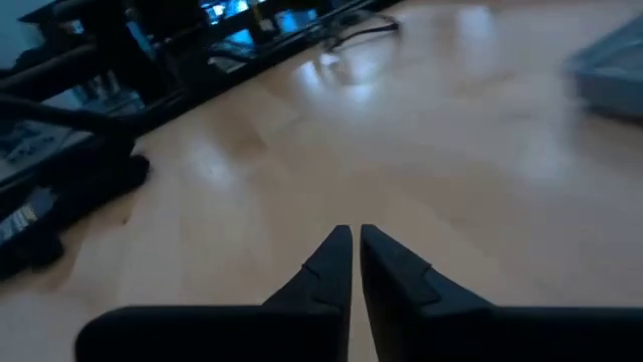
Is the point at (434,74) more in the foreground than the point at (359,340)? No
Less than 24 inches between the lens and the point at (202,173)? Yes
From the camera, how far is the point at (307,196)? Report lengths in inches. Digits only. 8.0
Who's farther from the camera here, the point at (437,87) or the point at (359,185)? point at (437,87)
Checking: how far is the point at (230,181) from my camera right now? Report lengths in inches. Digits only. 10.0
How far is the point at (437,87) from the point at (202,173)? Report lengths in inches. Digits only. 8.2
